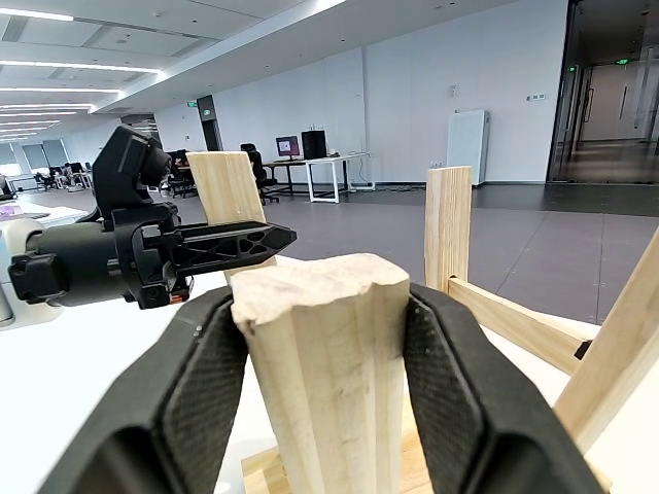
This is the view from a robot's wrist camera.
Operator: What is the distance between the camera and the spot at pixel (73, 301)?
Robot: 17.9 centimeters
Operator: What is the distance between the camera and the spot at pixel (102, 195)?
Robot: 17.8 centimeters
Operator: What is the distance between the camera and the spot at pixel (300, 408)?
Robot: 8.8 centimeters
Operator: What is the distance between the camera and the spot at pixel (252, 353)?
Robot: 8.0 centimeters
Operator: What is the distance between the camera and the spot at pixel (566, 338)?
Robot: 19.4 centimeters
